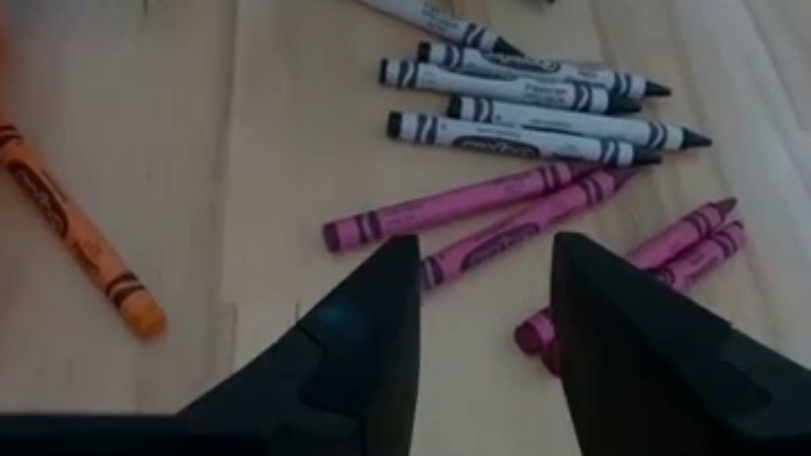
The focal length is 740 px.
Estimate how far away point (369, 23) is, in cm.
26.6
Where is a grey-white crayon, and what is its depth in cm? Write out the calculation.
Pixel: (416, 127)
Opposite edges: (390, 124), (658, 161)
Span in pixels = sqrt((658 - 390)**2 + (161 - 124)**2) = 271 px
True span ~ 9.1 cm
Depth = focal length * true span / span in pixels = 740 * 9.1 / 271 = 24.8 cm
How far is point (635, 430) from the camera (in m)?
0.074
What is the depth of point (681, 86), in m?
0.273
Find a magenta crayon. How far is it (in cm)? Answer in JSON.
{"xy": [452, 204], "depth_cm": 21.9}
